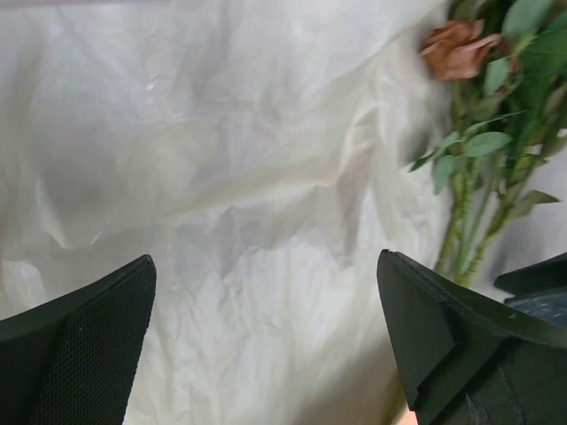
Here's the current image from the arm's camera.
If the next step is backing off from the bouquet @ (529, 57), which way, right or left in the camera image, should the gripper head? left
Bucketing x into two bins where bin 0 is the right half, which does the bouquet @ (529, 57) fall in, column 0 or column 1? column 0
